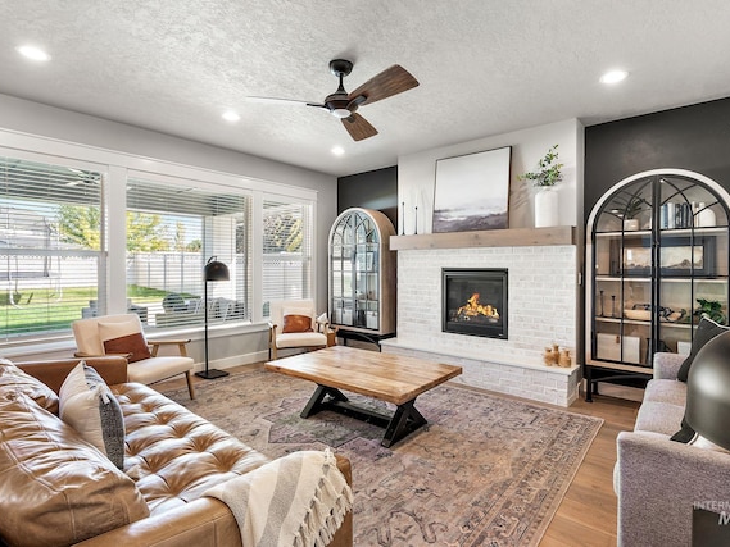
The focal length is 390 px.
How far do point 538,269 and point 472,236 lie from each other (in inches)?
29.2

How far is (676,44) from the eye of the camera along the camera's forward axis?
244 cm

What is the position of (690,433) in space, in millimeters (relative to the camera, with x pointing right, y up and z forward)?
(1196, -588, 1410)

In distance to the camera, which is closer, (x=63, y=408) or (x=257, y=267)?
(x=63, y=408)

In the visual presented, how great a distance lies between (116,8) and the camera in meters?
2.21

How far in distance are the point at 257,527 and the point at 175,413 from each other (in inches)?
56.5

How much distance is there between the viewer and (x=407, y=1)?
2.10 metres

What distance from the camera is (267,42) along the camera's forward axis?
252 cm

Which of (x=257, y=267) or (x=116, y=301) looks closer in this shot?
(x=116, y=301)

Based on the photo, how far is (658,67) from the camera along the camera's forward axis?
272 centimetres

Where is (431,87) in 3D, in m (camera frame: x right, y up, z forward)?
(0.53, 1.47, 3.10)

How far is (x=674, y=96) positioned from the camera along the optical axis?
3.19 meters

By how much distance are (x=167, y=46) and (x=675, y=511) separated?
3.52 m

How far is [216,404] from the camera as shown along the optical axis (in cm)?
362

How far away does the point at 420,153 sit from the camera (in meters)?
4.84

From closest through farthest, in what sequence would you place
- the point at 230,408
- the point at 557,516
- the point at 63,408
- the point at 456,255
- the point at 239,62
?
the point at 63,408 < the point at 557,516 < the point at 239,62 < the point at 230,408 < the point at 456,255

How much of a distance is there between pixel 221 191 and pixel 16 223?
195 cm

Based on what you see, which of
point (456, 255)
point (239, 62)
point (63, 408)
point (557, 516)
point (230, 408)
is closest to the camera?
point (63, 408)

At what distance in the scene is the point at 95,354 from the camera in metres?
3.46

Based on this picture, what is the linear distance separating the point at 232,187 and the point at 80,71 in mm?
2114

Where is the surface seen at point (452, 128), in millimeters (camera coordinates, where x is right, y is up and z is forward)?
(901, 1489, 4023)

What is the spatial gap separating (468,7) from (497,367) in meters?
3.09

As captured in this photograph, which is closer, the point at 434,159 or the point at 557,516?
the point at 557,516
